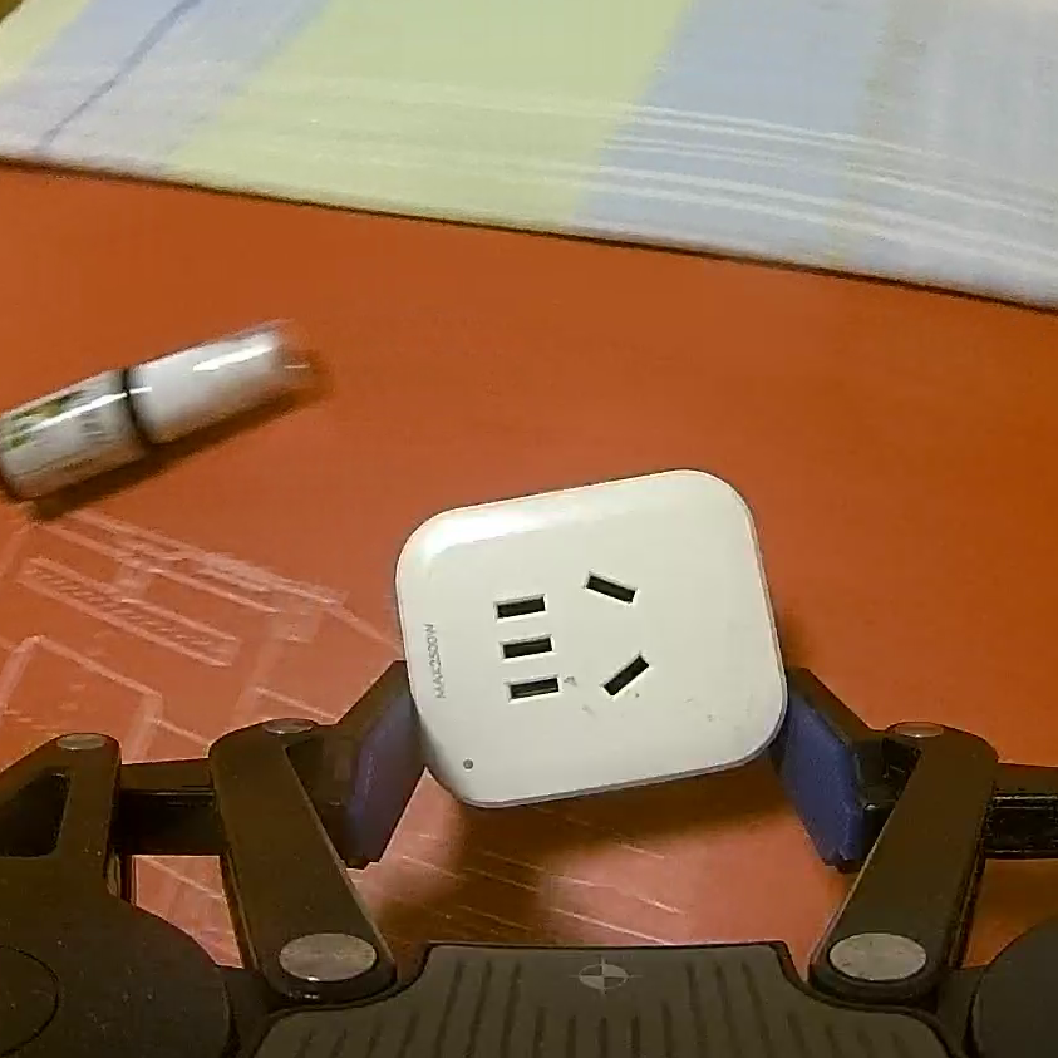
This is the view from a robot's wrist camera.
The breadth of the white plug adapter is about five centimetres.
